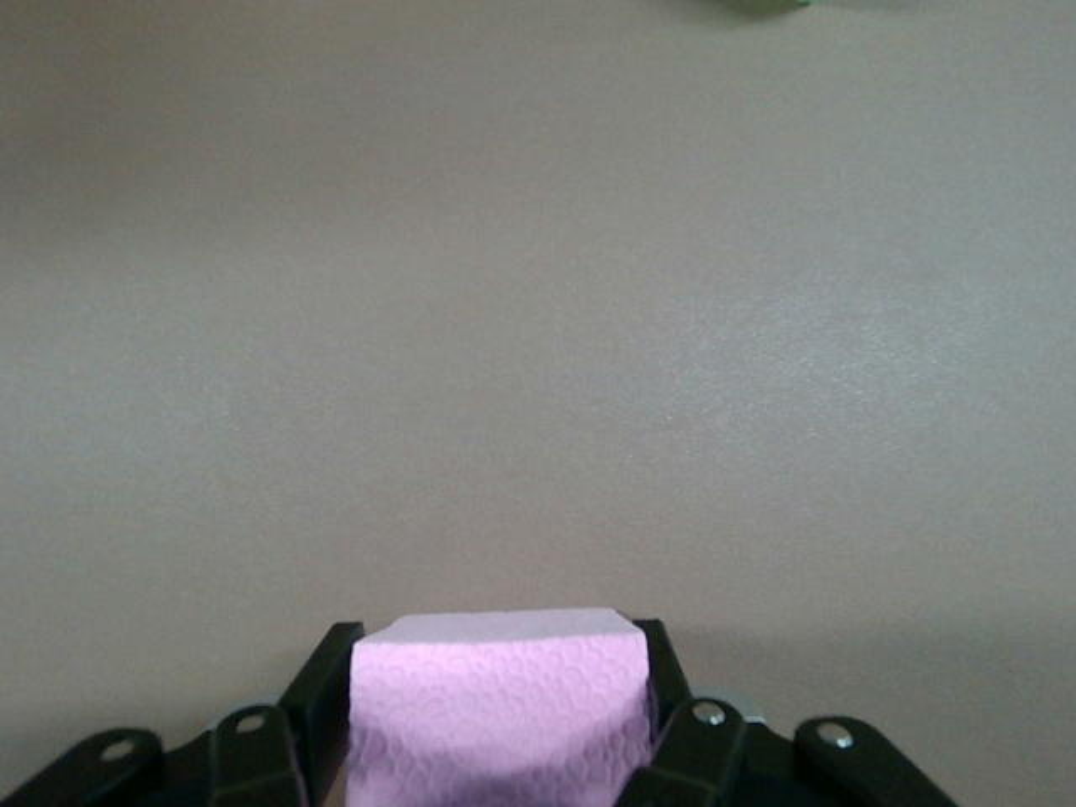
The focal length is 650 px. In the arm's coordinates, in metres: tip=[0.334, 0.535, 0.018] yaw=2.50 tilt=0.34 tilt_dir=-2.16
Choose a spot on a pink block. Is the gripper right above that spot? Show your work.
Pink block: pixel (483, 710)
Spot straight below the gripper: (498, 642)
Error right in the picture ≈ 0.000 m
Error up in the picture ≈ -0.008 m
Picture right, in the arm's axes = (cos(yaw), sin(yaw)) = (cos(2.50), sin(2.50)) = (-0.801, 0.598)
Picture up, in the arm's axes = (-sin(yaw), cos(yaw)) = (-0.598, -0.801)
Move = error right · picture right + error up · picture up = 0.000 · (-0.801, 0.598) + (-0.008) · (-0.598, -0.801) = (0.005, 0.006) m
Target = tip + move = (0.334, 0.535) + (0.005, 0.006) = (0.339, 0.541) m
Distance to move = √(0.005² + 0.006²) = 0.008 m
Lined up (within 0.02 m)? 0.008 < 0.02, so yes
